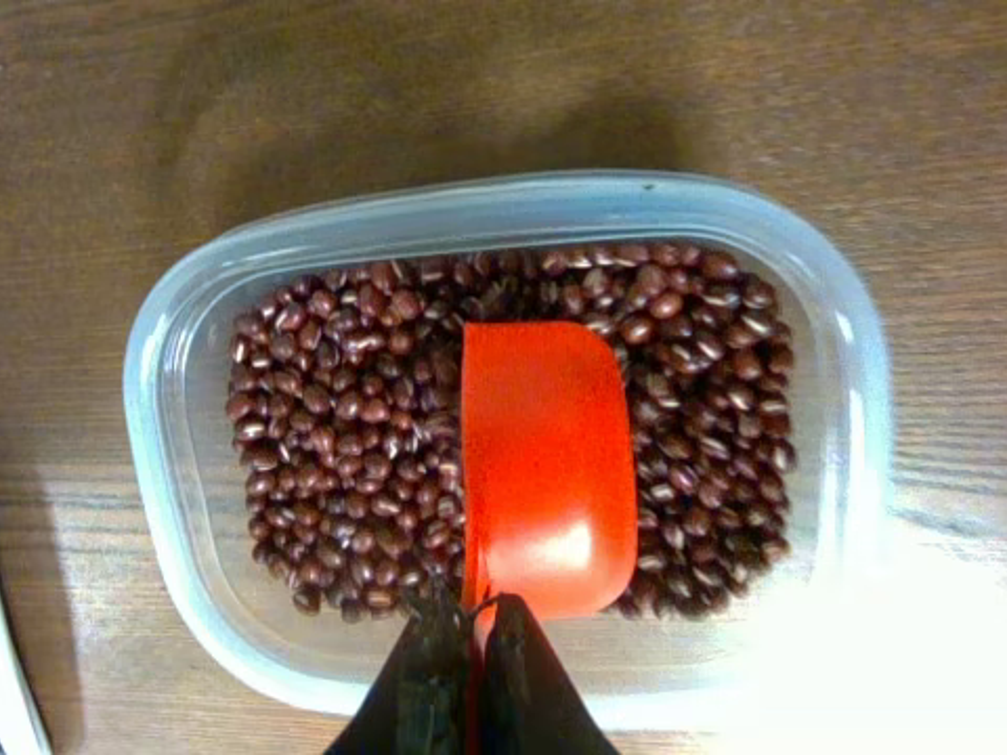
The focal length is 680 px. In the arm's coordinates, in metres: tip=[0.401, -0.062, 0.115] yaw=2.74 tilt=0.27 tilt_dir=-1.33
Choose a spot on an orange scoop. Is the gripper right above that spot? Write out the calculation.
Orange scoop: at (548, 468)
Spot straight below the gripper: (502, 562)
Gap right in the image ≈ 0.007 m
Gap up in the image ≈ 0.015 m
Image right, in the arm's axes = (cos(yaw), sin(yaw)) = (cos(2.74), sin(2.74)) = (-0.920, 0.391)
Image up, in the arm's axes = (-sin(yaw), cos(yaw)) = (-0.391, -0.920)
Move = gap right × image right + gap up × image up = 0.007 × (-0.920, 0.391) + 0.015 × (-0.391, -0.920) = (-0.012, -0.011) m
New position = tip + move = (0.401, -0.062) + (-0.012, -0.011) = (0.389, -0.073) m
Distance to move = √((-0.012)² + (-0.011)²) = 0.016 m
Lined up (within 0.02 m)? 0.016 < 0.02, so yes
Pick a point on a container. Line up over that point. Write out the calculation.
Container: at (661, 672)
Spot straight below the gripper: (502, 562)
Gap right in the image ≈ 0.032 m
Gap up in the image ≈ -0.044 m
Image right, in the arm's axes = (cos(yaw), sin(yaw)) = (cos(2.74), sin(2.74)) = (-0.920, 0.391)
Image up, in the arm's axes = (-sin(yaw), cos(yaw)) = (-0.391, -0.920)
Move = gap right × image right + gap up × image up = 0.032 × (-0.920, 0.391) + (-0.044) × (-0.391, -0.920) = (-0.012, 0.053) m
New position = tip + move = (0.401, -0.062) + (-0.012, 0.053) = (0.389, -0.009) m
Distance to move = √((-0.012)² + 0.053²) = 0.054 m
Lined up to begin with (within 0.02 m)? 0.054 ≥ 0.02, so no
